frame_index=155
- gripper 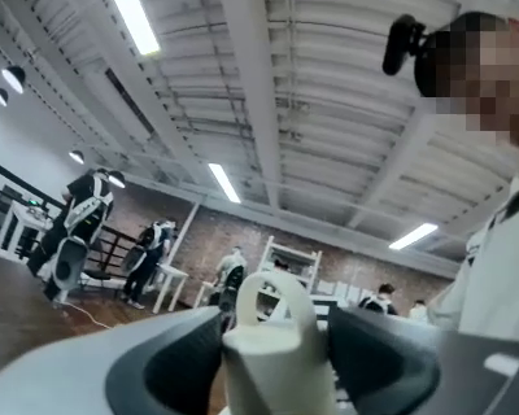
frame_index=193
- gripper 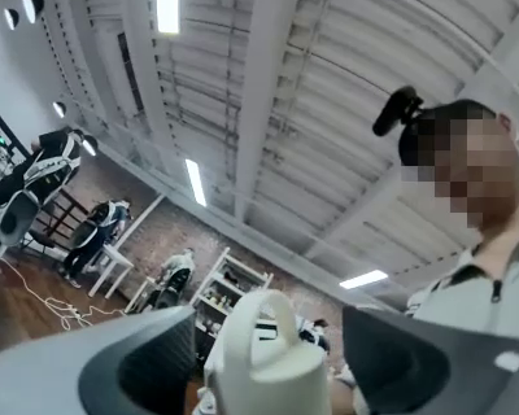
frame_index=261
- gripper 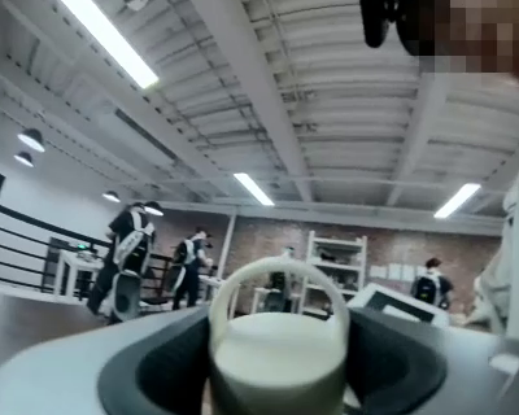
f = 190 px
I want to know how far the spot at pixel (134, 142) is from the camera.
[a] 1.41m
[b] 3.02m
b
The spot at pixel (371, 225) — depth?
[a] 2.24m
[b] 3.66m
b
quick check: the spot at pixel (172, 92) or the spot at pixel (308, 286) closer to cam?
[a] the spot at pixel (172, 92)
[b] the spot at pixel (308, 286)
a
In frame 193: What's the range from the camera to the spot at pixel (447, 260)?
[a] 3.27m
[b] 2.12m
b
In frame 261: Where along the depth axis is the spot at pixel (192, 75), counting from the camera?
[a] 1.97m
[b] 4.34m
a
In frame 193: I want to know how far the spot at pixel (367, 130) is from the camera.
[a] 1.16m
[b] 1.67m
b
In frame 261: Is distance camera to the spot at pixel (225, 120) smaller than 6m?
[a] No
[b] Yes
b
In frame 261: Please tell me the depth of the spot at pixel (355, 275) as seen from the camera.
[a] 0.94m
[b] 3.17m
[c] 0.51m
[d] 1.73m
b
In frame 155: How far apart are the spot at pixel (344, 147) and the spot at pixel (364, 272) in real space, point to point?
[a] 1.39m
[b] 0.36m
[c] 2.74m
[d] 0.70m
c
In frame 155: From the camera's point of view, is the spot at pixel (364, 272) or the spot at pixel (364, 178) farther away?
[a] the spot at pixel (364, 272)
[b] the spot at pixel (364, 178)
a
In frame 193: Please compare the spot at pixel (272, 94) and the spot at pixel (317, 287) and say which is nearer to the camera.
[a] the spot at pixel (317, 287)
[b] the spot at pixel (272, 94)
b
